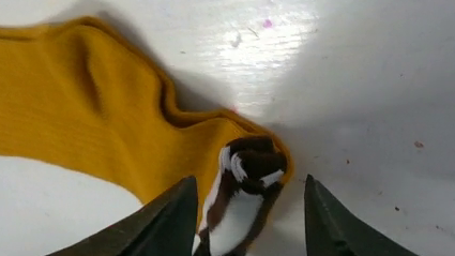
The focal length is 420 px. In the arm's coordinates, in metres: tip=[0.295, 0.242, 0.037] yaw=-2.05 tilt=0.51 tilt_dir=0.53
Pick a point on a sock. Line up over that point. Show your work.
Sock: pixel (64, 95)
Spot straight below the gripper: (253, 183)
Gap right in the image ≈ -0.111 m
Gap up in the image ≈ 0.001 m
Image right, in the arm's axes = (cos(yaw), sin(yaw)) = (cos(-2.05), sin(-2.05)) = (-0.461, -0.887)
Image up, in the arm's axes = (-sin(yaw), cos(yaw)) = (0.887, -0.461)
Move = gap right × image right + gap up × image up = -0.111 × (-0.461, -0.887) + 0.001 × (0.887, -0.461) = (0.052, 0.098) m
Target = tip + move = (0.295, 0.242) + (0.052, 0.098) = (0.347, 0.340) m
Length of the move = √(0.052² + 0.098²) = 0.111 m
Lined up to begin with (within 0.02 m)? 0.111 ≥ 0.02, so no
